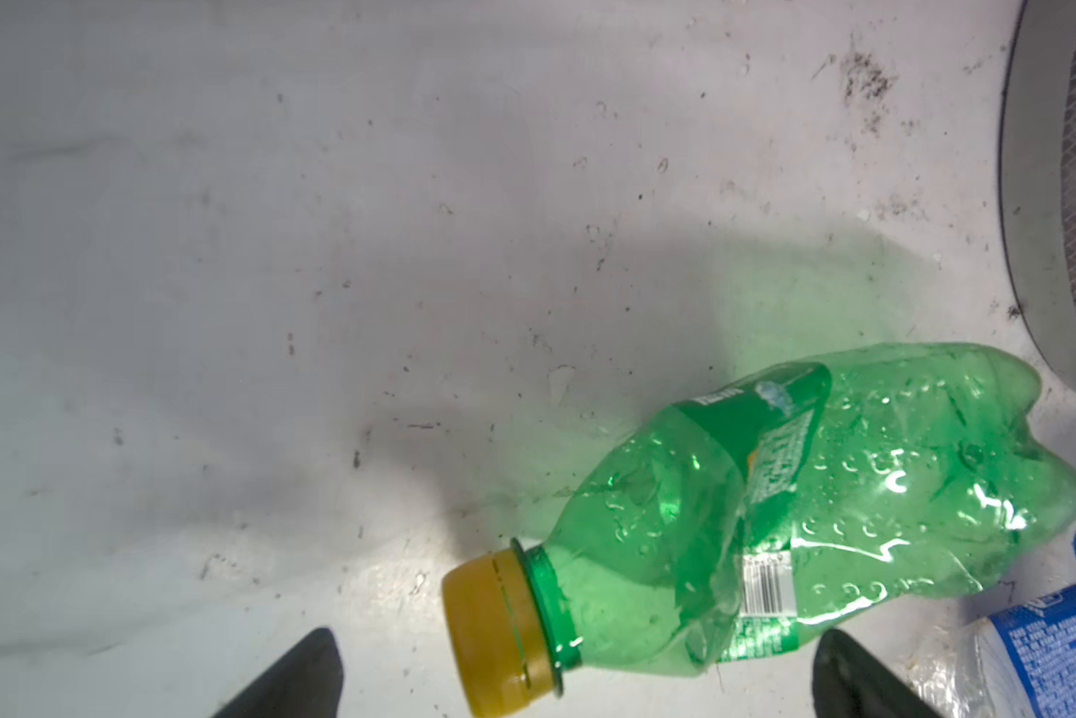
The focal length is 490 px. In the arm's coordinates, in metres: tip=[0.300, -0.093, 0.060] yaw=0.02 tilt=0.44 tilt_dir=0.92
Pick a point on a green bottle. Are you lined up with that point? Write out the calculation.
Green bottle: pixel (852, 480)
Going straight down, the gripper lands at: (568, 638)
Error right in the picture ≈ 0.065 m
Error up in the picture ≈ 0.028 m
Picture right, in the arm's axes = (cos(yaw), sin(yaw)) = (cos(0.02), sin(0.02)) = (1.000, 0.020)
Picture up, in the arm's axes = (-sin(yaw), cos(yaw)) = (-0.020, 1.000)
Move = error right · picture right + error up · picture up = 0.065 · (1.000, 0.020) + 0.028 · (-0.020, 1.000) = (0.064, 0.029) m
Target = tip + move = (0.300, -0.093) + (0.064, 0.029) = (0.364, -0.064) m
Length of the move = √(0.064² + 0.029²) = 0.070 m
Lined up (within 0.02 m)? 0.070 ≥ 0.02, so no
